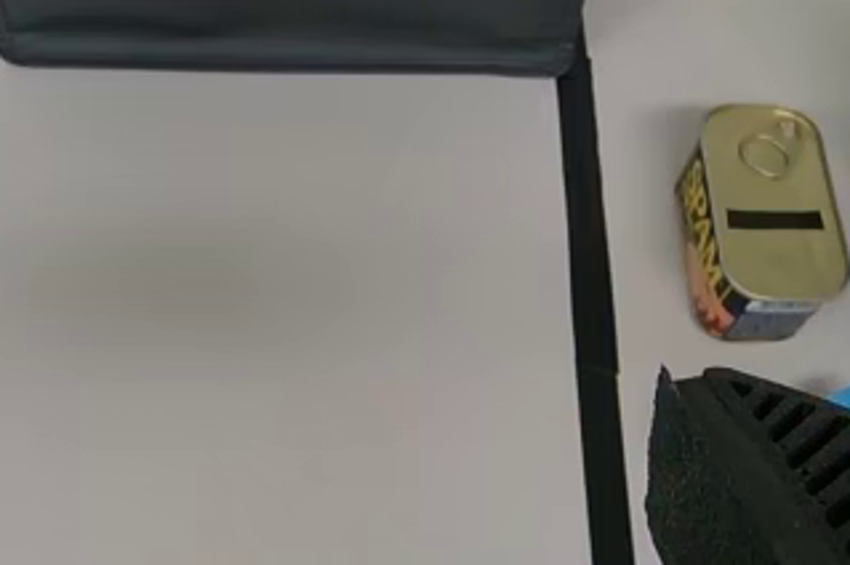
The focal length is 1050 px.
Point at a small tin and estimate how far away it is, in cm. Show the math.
Pixel: (768, 249)
Endpoints: (748, 105), (776, 338)
Apparent size = √((776 - 748)² + (338 - 105)²) = 235 px
Physical size ≈ 10.9 cm
Depth = focal length · physical size / apparent size = 1050 · 10.9 / 235 = 48.7 cm
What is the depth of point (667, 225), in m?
0.509
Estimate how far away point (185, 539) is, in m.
0.439
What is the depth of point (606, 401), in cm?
46.9
